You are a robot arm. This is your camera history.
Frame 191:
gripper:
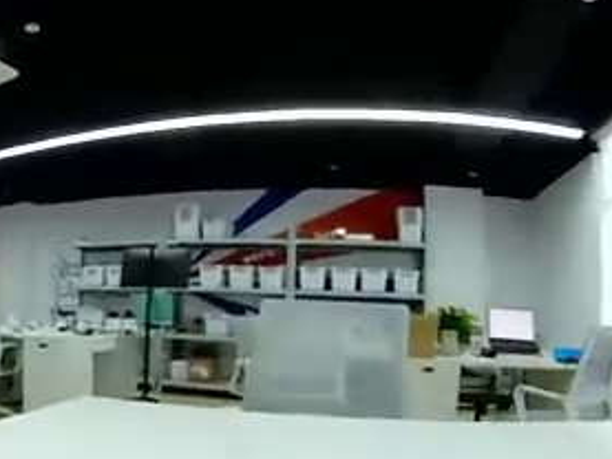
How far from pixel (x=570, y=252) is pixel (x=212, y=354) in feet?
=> 13.2 feet.
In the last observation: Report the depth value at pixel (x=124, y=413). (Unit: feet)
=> 2.5 feet.
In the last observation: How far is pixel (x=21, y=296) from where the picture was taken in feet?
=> 14.8 feet.
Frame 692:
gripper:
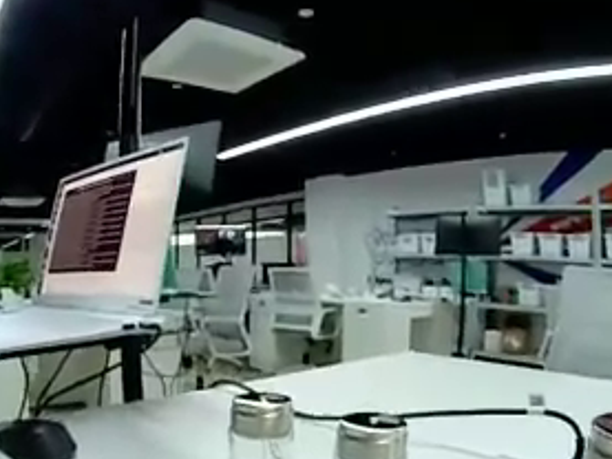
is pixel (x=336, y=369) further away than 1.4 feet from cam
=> Yes.
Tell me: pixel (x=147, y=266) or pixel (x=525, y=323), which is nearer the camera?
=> Pixel (x=147, y=266).
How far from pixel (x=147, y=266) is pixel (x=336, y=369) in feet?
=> 1.5 feet.
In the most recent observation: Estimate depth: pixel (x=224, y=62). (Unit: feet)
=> 11.0 feet.
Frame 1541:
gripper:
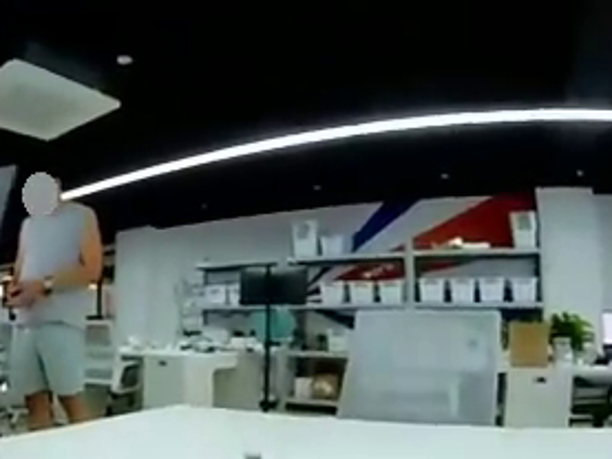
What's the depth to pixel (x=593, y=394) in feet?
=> 8.3 feet.
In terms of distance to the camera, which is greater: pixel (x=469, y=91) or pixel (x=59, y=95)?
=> Pixel (x=469, y=91).
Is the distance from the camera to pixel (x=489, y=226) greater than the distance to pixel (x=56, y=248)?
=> Yes.
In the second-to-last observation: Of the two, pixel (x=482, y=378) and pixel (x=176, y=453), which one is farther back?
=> Pixel (x=482, y=378).
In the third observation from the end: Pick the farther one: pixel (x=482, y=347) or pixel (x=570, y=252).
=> Pixel (x=570, y=252).
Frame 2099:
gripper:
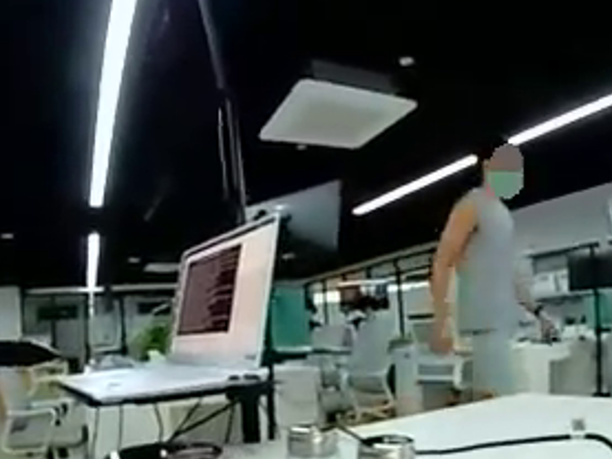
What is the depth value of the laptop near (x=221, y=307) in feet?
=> 2.6 feet.
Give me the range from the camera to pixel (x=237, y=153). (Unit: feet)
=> 3.0 feet.
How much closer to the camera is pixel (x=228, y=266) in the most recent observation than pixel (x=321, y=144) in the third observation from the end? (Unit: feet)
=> 15.7 feet.
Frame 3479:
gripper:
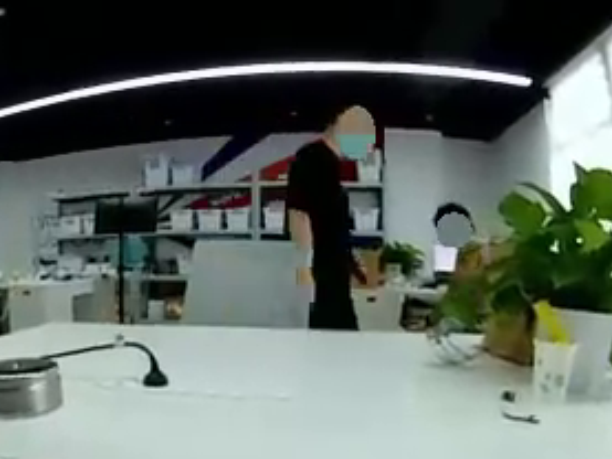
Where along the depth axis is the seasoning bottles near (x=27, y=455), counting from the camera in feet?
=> 0.7 feet.
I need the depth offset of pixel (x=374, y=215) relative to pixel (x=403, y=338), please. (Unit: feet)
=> 14.0 feet.
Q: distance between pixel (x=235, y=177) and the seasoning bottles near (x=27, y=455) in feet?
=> 18.0 feet.
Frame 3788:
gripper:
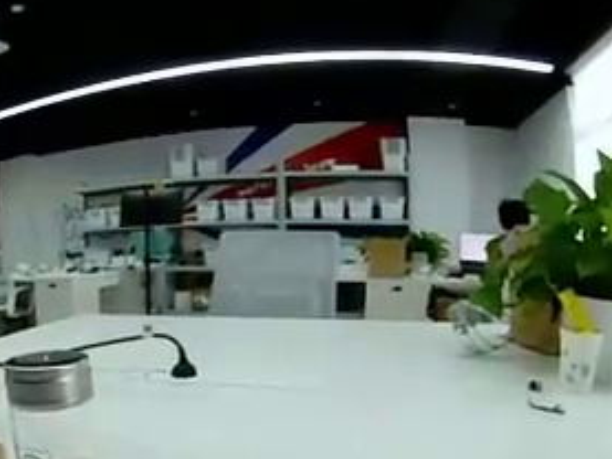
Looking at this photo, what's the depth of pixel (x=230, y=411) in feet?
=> 1.6 feet.
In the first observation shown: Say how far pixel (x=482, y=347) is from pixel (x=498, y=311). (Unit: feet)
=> 0.9 feet.
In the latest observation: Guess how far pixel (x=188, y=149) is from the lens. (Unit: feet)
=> 18.1 feet.
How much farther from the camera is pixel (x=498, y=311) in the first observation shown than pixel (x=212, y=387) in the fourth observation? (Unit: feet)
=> 7.9 feet.
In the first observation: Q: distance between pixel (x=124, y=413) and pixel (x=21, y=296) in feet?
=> 15.5 feet.
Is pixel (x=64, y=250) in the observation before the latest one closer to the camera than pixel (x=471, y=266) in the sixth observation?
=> No.
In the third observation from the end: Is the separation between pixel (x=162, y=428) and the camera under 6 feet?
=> Yes.
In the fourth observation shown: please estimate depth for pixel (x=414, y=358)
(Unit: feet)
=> 12.4 feet.
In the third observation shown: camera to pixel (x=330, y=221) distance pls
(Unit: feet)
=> 18.3 feet.
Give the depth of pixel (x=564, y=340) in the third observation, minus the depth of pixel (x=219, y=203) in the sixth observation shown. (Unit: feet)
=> -9.8 feet.
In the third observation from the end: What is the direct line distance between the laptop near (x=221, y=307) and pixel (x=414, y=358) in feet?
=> 10.9 feet.
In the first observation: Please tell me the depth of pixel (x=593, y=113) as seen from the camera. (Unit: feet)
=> 11.6 feet.
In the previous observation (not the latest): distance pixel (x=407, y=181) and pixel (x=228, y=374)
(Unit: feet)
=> 16.5 feet.
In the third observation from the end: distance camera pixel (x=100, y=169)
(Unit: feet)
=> 12.9 feet.
